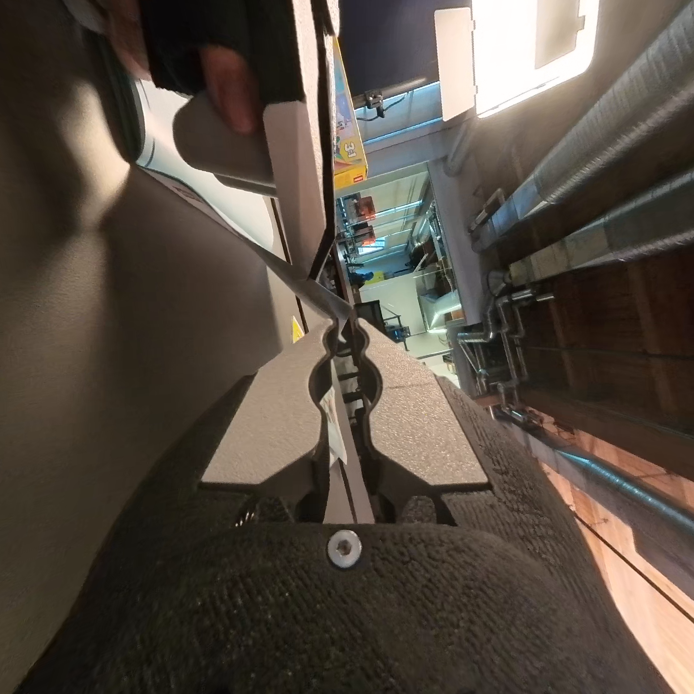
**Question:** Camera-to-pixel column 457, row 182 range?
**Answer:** 4.97 m

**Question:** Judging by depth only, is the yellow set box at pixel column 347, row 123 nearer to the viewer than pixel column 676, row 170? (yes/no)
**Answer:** yes

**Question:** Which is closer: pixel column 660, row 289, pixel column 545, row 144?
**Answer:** pixel column 660, row 289

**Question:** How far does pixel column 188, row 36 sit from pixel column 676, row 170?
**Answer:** 3.63 m

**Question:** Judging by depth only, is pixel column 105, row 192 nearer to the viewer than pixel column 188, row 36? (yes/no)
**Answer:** no

